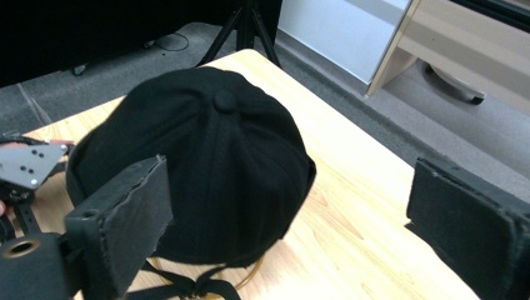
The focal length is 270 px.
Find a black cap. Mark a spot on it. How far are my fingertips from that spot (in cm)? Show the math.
Where the fingertips would meet: at (286, 165), depth ~ 11.2 cm
Black cap: at (195, 116), depth ~ 17.5 cm
Ahead = object depth - fingertip depth = 17.5 - 11.2 = 6.3 cm
Right of the fingertips ~ -5.3 cm
Down from the fingertips ~ -2.8 cm
Total distance = sqrt(ahead**2 + right**2 + down**2) = sqrt(6.3**2 + (-5.3)**2 + (-2.8)**2) = 8.7 cm
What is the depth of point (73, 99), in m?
1.325
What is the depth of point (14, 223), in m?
0.315
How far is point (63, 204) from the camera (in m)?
0.387
